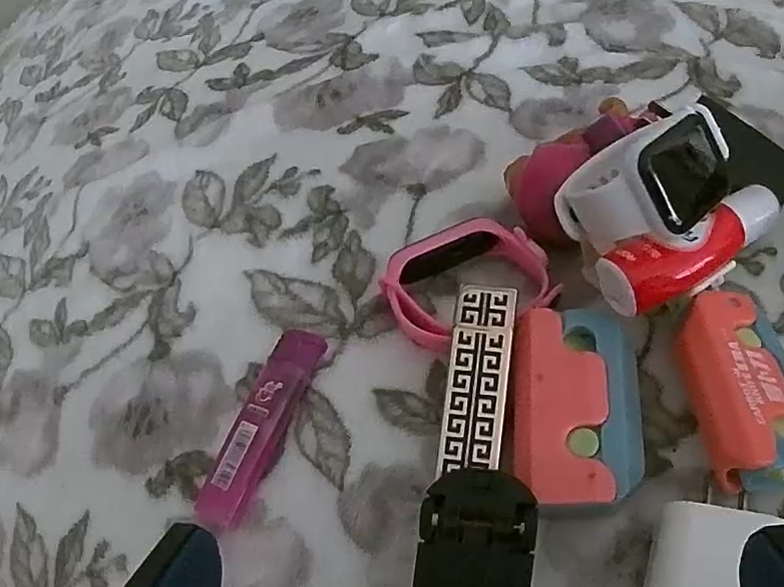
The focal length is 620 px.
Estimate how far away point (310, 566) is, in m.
0.20
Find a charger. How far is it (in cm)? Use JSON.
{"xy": [701, 578], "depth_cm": 15.8}
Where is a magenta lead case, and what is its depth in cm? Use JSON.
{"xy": [262, 432], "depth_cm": 21.3}
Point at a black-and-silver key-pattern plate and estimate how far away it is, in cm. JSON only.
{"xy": [476, 380], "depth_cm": 19.9}
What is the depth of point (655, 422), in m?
0.21
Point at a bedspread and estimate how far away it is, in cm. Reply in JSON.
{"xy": [240, 95], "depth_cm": 33.0}
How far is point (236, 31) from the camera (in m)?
0.37
